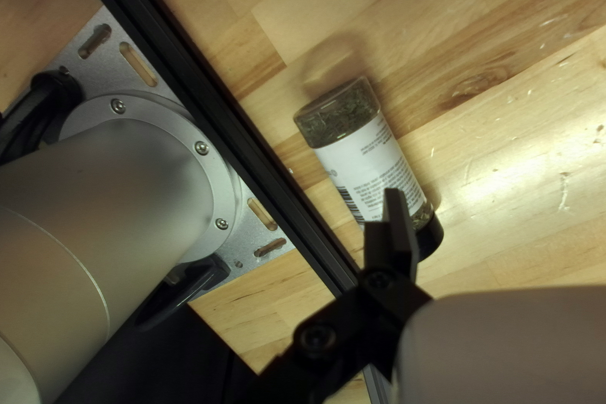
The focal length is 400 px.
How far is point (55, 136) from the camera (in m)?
0.259
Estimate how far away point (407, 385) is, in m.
0.066
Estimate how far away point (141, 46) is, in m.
0.218
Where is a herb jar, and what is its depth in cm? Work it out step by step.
Position in the image: (369, 160)
Opposite edges: (339, 193), (405, 159)
Size in the image = sqrt((405 - 339)^2 + (193 - 159)^2) = 74 px
Real size: about 4.1 cm
Depth = focal length * real size / size in the image = 400 * 4.1 / 74 = 22.2 cm
